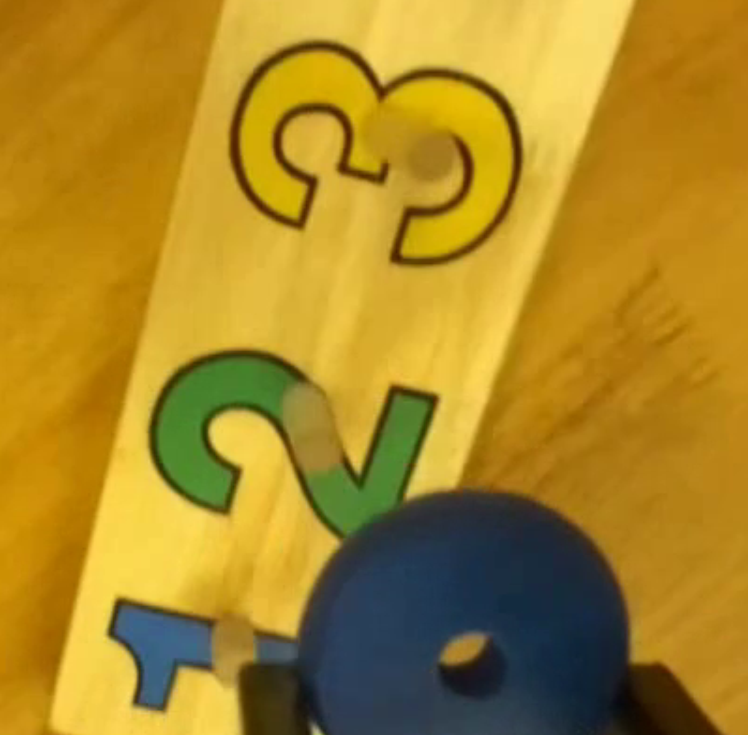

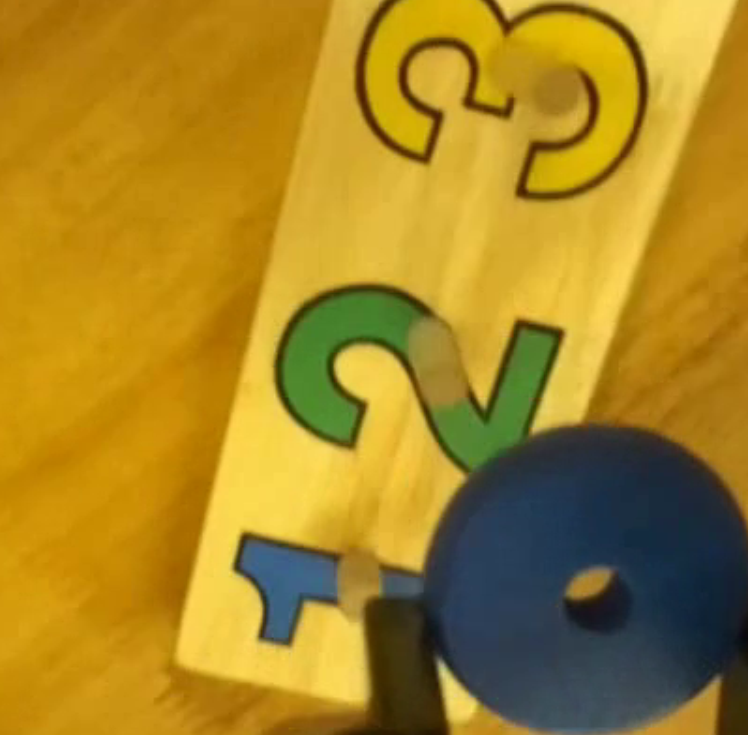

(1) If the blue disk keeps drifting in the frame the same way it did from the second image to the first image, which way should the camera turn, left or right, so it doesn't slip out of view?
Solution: left
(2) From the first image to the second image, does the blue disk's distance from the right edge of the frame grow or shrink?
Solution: shrink
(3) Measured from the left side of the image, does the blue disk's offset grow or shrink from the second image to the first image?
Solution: shrink
